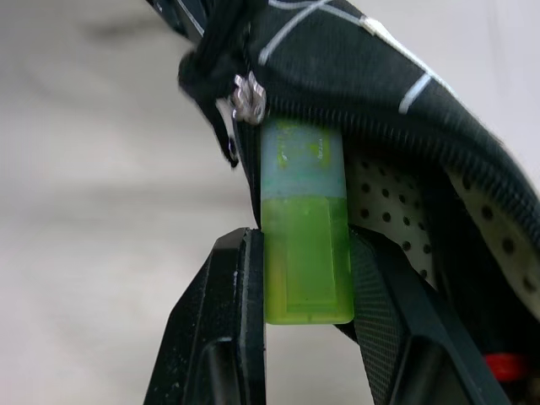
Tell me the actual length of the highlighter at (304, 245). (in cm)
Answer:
5.4
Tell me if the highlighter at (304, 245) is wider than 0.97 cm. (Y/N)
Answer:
Y
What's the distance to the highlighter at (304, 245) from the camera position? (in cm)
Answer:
8.7
